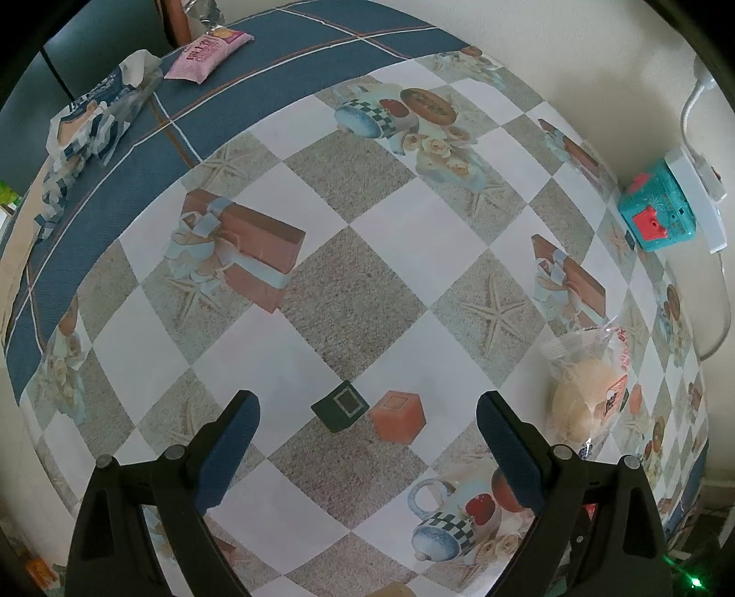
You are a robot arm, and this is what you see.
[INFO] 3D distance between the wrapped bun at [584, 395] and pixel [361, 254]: 6.2 inches
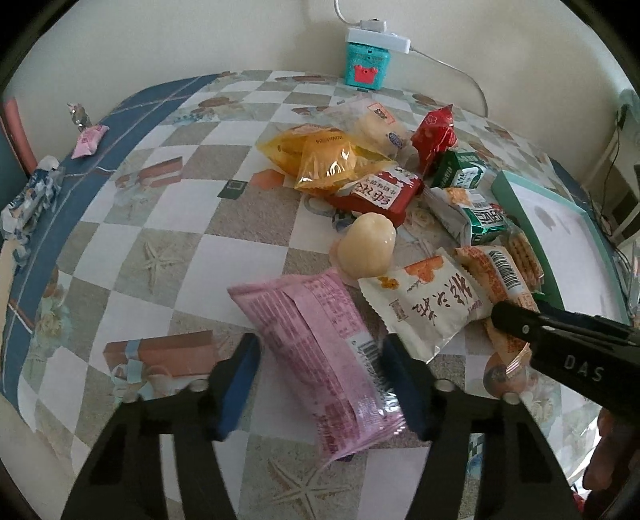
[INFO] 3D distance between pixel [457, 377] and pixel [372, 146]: 8.6 inches
